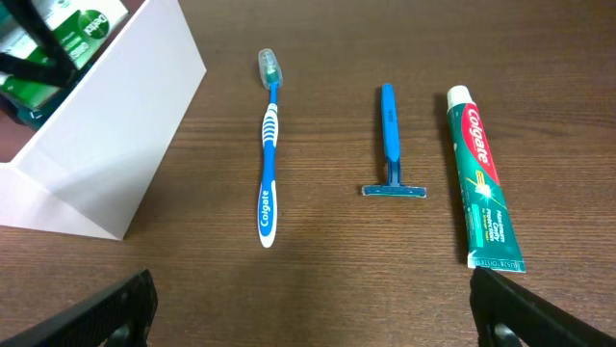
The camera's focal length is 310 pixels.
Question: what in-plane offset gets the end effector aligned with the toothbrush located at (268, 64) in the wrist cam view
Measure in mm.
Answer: Jog 36 mm left and 42 mm up.

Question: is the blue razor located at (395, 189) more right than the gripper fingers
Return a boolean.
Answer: True

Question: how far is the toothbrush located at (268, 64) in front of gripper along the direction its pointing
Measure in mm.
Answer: About 232 mm along the axis.

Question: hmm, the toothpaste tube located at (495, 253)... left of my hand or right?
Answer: Right, I think.

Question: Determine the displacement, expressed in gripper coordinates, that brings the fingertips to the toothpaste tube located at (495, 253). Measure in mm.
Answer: The gripper should go 113 mm right, 50 mm down and 78 mm forward.

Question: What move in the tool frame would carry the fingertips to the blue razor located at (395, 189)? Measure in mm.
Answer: In the end effector's own frame, reaching the blue razor located at (395, 189) takes a move of 61 mm right, 29 mm down and 121 mm forward.

